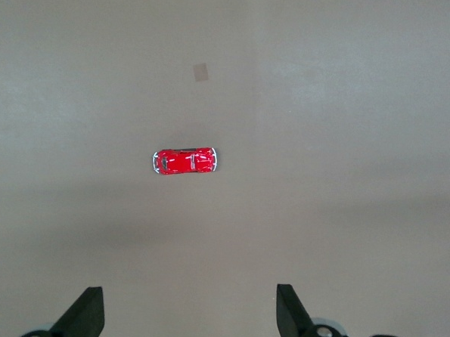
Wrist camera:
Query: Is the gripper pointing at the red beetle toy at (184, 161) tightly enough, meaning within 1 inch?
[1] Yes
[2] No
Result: 2
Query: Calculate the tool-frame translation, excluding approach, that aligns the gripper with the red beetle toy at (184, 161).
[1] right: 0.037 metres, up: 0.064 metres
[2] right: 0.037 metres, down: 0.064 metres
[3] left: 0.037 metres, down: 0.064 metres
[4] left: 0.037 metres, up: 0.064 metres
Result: 4
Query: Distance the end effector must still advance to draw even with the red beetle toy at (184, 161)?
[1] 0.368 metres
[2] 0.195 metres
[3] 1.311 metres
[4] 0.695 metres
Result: 1
